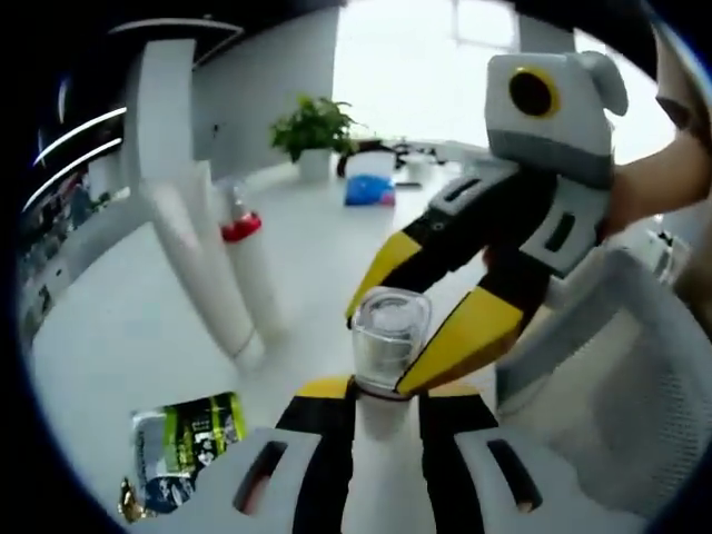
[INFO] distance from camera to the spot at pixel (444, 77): 1.519 m.
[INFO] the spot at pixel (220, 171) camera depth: 2.332 m.
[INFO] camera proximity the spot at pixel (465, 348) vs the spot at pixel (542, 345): The spot at pixel (465, 348).
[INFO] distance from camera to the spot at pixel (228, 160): 2.250 m.
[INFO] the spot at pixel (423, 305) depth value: 0.087 m.
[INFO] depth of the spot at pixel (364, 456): 0.140 m.
